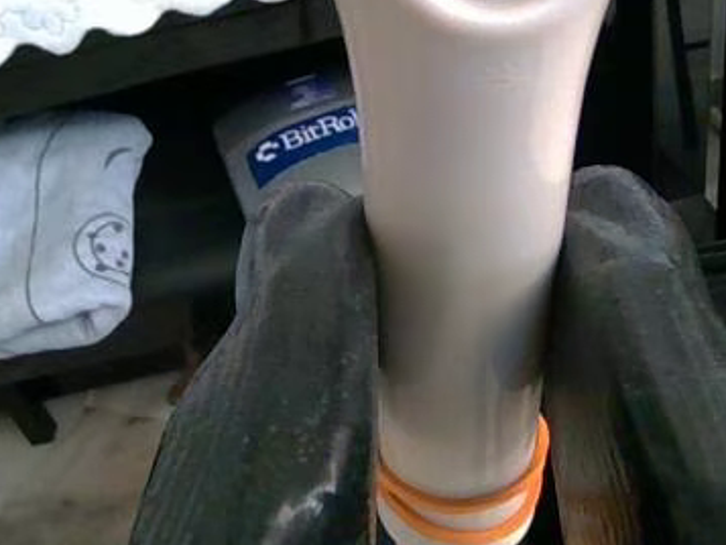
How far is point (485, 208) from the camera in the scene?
75 mm

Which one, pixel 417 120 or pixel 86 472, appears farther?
pixel 86 472

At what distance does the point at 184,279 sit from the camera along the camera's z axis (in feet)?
2.24

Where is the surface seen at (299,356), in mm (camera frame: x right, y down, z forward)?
(-5, 7, 68)

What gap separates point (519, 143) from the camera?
71 millimetres

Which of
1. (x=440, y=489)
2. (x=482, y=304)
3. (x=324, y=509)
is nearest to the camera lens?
(x=324, y=509)

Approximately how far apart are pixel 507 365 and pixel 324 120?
0.64 m

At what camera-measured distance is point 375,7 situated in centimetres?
6.4

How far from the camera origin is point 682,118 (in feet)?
3.18

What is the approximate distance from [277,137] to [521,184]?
0.65 meters

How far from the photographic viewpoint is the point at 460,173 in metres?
0.07

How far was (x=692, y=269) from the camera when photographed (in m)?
0.08

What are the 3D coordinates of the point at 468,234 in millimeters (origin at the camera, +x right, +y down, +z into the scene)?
(10, -4, 77)

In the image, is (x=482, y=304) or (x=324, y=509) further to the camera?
(x=482, y=304)

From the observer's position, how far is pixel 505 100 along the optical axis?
0.07 m

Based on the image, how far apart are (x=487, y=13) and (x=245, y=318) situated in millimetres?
34

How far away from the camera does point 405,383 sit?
95 millimetres

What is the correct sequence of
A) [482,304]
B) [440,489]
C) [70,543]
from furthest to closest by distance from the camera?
[70,543] > [440,489] > [482,304]

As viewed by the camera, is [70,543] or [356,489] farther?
[70,543]

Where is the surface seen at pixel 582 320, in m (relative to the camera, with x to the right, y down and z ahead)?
(0.020, 0.004, 0.077)

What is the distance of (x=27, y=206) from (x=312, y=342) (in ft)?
2.19
